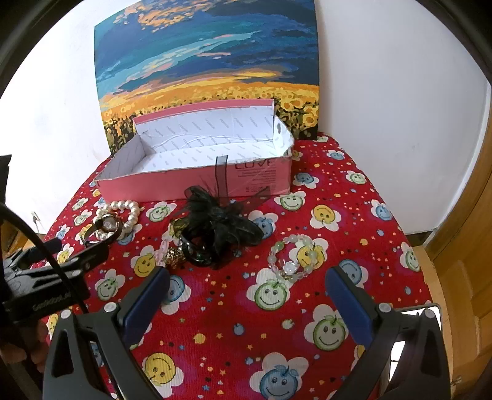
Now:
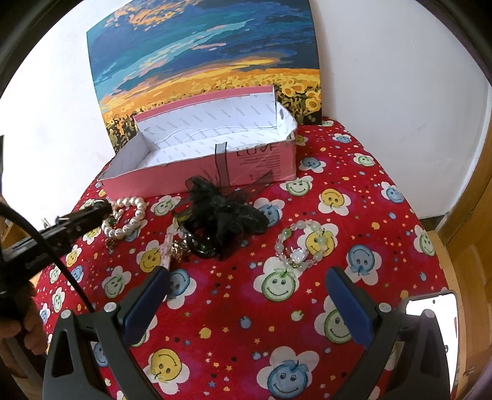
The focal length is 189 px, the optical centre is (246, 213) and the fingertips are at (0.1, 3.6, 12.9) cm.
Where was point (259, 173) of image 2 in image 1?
[255, 186]
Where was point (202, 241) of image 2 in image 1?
[198, 249]
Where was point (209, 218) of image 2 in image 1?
[204, 227]
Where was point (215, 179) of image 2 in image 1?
[213, 190]
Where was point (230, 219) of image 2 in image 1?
[227, 230]
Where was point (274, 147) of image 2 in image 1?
[271, 162]
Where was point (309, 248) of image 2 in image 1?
[300, 261]
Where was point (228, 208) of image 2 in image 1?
[226, 219]
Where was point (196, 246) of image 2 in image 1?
[192, 254]
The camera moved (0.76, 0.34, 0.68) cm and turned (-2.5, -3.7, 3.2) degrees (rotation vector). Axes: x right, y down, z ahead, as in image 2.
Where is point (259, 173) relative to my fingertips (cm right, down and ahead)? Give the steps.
In image 1: (255, 186)
Lens distortion: small
Without the rotation = (255, 186) rotated by (2.5, 3.7, -3.2) degrees = (266, 177)
Parallax in x = 266 − 259 = 7 px, too small to triangulate
Depth ≈ 21.0 cm
Right of the camera = (x − centre x) × depth / focal length = (259 − 246) × 21.0 / 189 = 1.4 cm
Down from the camera = (y − centre y) × depth / focal length = (173 − 213) × 21.0 / 189 = -4.4 cm
From the fingertips = (right, down, depth) − fingertips = (1.4, -4.4, 21.0) − (0.1, 3.6, 12.9) = (1.3, -8.0, 8.1) cm
Between the fingers? no
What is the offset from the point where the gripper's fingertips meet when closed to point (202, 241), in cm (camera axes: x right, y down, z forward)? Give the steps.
In image 1: (198, 249)
Lens distortion: small
Without the rotation = (198, 249) rotated by (2.5, 3.7, -3.2) degrees = (213, 242)
Parallax in x = 213 − 202 = 11 px
Pixels from centre = 213 − 246 = -33 px
Depth = (focal length × move right − pixels from centre × move ahead) / parallax = (189 × 0.76 − (-33) × 0.68) / 11 = (143.64 − (-22.44)) / 11 = 166.08 / 11 = 15.1 cm
Right of the camera ≈ -3.7 cm
Down from the camera ≈ 2.3 cm
From the fingertips = (right, down, depth) − fingertips = (-3.7, 2.3, 15.1) − (0.1, 3.6, 12.9) = (-3.8, -1.3, 2.2) cm
Between the fingers? no
